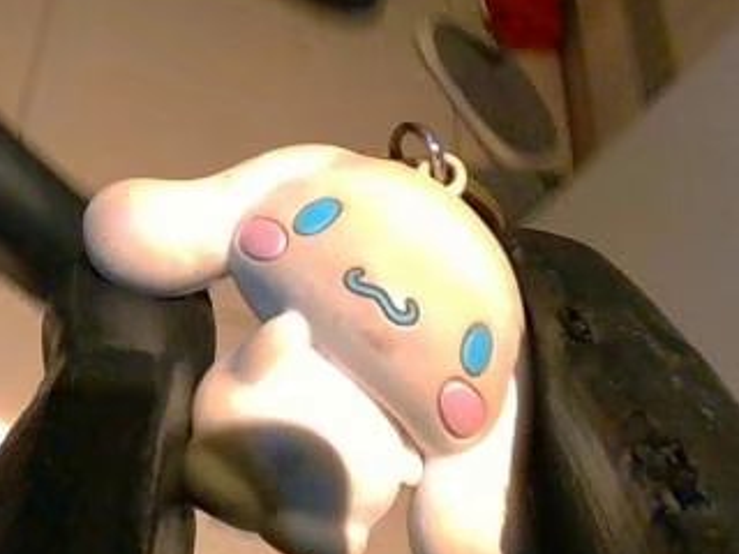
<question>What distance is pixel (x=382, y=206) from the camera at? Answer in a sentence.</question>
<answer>Pixel (x=382, y=206) sits about 8.3 centimetres away.</answer>
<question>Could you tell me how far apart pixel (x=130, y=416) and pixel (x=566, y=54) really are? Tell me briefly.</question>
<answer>roughly 117.8 centimetres</answer>
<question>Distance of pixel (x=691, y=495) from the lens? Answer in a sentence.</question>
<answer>The camera is 6.3 centimetres from pixel (x=691, y=495).</answer>
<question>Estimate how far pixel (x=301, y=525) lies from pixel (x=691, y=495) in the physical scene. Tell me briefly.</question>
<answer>Best guess: 3.4 centimetres.</answer>
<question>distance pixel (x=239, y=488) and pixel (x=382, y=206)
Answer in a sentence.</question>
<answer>My estimate is 2.7 centimetres.</answer>
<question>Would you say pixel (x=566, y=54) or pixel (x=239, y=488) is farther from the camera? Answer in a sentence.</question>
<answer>I'd go with pixel (x=566, y=54).</answer>
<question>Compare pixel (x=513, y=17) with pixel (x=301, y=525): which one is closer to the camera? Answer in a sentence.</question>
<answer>It looks like pixel (x=301, y=525) is nearer.</answer>
